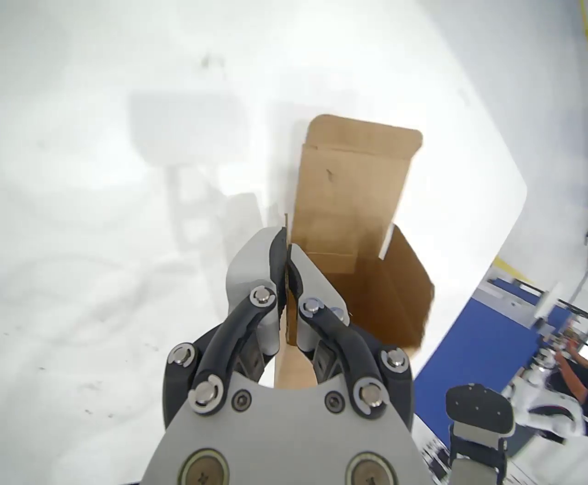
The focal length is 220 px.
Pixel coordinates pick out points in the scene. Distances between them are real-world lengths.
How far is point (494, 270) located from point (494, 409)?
3347 millimetres

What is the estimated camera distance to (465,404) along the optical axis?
0.202 m

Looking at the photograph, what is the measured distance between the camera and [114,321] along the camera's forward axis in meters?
0.165

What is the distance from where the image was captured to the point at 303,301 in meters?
0.087

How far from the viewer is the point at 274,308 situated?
0.086 meters

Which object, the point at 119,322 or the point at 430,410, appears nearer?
the point at 119,322

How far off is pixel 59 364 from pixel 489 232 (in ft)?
2.033

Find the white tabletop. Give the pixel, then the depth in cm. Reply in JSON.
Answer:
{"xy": [114, 183], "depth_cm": 13.2}

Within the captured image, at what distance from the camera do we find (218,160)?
153mm

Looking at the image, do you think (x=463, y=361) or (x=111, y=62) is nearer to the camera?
(x=111, y=62)

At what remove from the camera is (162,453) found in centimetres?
4.8

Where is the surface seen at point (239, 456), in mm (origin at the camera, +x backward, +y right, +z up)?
(-47, -11, -47)

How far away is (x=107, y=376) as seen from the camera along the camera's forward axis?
180mm

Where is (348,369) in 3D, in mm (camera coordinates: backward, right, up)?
(-64, 18, -36)

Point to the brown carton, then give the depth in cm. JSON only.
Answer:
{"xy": [354, 207], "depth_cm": 15.2}

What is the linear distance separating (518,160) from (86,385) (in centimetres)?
65.2

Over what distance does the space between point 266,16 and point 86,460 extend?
43.3 centimetres

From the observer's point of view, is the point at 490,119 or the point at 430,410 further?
the point at 430,410

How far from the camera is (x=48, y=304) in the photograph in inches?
5.50
